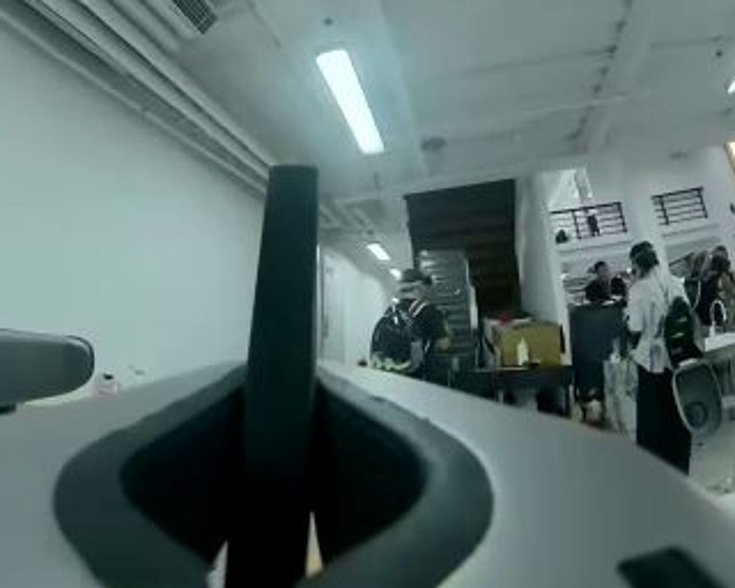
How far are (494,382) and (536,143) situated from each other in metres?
2.252

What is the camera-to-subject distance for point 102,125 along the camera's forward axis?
57.53 inches

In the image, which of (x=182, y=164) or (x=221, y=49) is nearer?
(x=221, y=49)

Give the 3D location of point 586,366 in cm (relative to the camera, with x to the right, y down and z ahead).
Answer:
(199.7, 72.3, 316.6)

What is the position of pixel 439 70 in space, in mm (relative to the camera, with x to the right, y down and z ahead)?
(569, -1482, 2094)

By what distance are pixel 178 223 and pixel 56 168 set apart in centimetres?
97.1

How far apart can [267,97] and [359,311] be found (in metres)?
4.826

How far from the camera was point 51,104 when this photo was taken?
1.128 m

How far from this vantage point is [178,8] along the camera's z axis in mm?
1103

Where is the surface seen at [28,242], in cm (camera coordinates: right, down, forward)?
(-156.6, -14.4, 114.8)

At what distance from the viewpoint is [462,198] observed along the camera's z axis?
13.041ft

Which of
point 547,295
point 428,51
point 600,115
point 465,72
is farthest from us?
point 547,295

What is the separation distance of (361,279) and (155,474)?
22.487 feet

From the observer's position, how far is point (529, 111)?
2.327m

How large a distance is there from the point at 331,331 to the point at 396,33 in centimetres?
414.5

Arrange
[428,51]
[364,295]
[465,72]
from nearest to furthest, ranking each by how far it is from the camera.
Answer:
[428,51], [465,72], [364,295]

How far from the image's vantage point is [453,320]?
3492 mm

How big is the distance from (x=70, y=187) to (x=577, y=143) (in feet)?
13.805

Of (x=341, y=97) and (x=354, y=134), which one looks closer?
(x=341, y=97)

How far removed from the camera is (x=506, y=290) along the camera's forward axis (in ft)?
15.770

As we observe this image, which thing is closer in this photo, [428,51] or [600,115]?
[428,51]

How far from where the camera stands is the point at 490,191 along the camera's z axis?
387.7 centimetres

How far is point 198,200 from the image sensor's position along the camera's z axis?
2.377 m
